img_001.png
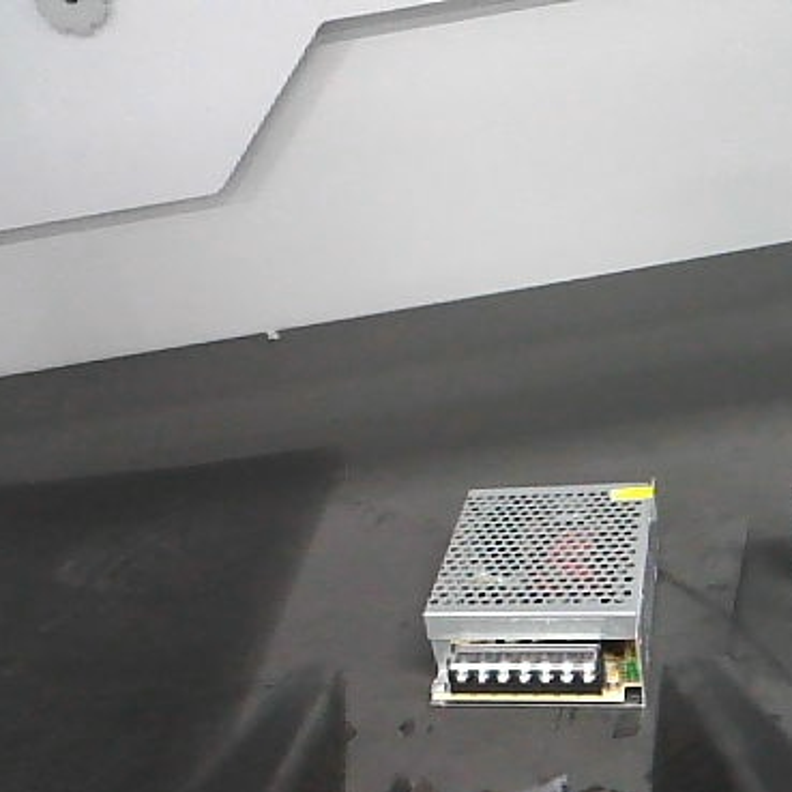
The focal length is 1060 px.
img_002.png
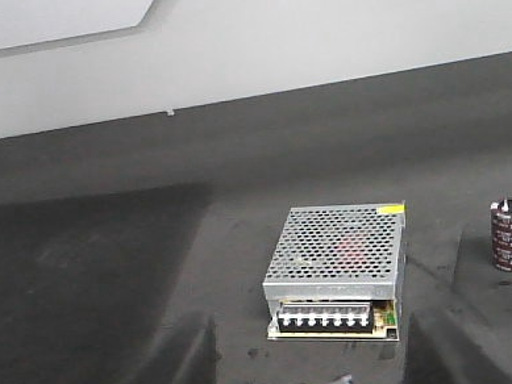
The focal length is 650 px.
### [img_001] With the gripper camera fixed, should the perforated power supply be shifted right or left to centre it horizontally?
left

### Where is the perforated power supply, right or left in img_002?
right

